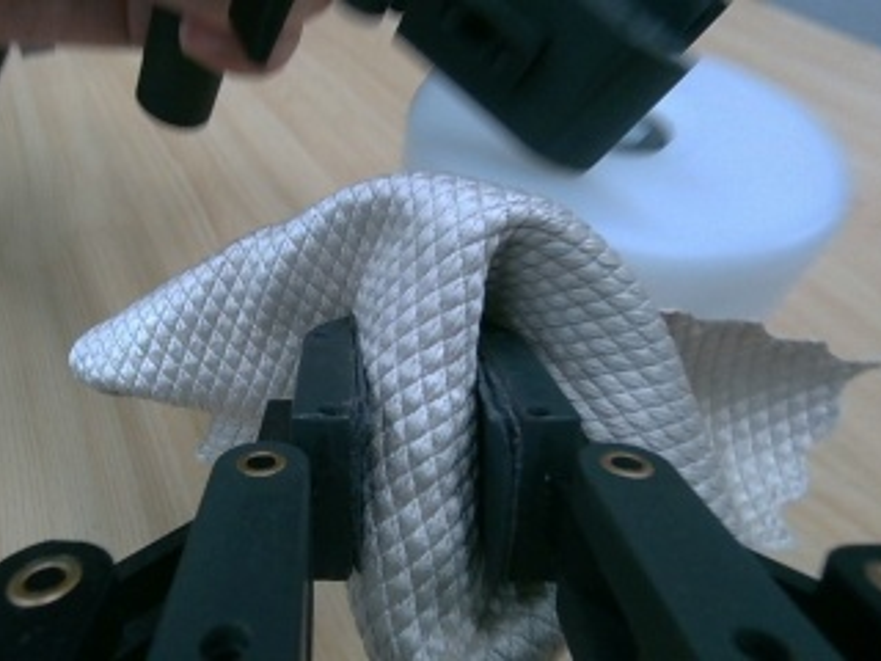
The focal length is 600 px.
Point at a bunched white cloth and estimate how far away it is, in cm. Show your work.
Pixel: (436, 301)
Endpoints: (352, 599), (552, 204)
Span in the image = sqrt((552 - 352)^2 + (599 - 204)^2) = 443 px
True span: about 6.1 cm
Distance from the camera = focal length * true span / span in the image = 600 * 6.1 / 443 = 8.3 cm
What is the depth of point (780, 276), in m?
0.104
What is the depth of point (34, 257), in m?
0.270
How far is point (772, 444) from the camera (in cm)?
11.1
